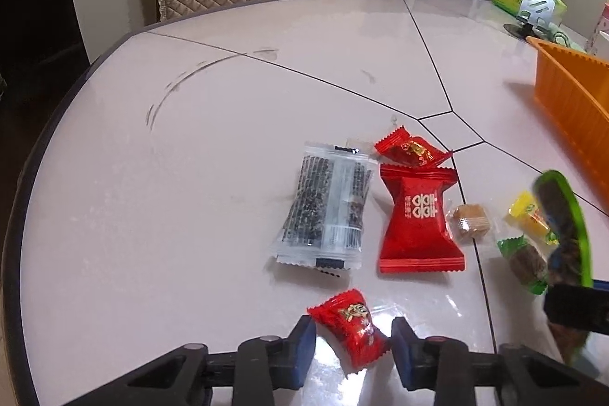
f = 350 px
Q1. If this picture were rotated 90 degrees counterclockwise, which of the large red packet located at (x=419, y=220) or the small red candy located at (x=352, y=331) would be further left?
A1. the large red packet

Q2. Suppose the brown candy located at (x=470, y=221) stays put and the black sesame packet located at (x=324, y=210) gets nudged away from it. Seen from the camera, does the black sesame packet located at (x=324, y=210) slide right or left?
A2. left

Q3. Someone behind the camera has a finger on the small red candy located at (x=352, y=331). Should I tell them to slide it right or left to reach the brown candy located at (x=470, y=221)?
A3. right

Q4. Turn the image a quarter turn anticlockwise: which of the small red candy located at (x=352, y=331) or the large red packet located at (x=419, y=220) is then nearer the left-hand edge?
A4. the large red packet

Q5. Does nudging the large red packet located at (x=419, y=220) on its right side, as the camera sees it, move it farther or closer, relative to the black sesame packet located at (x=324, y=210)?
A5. closer

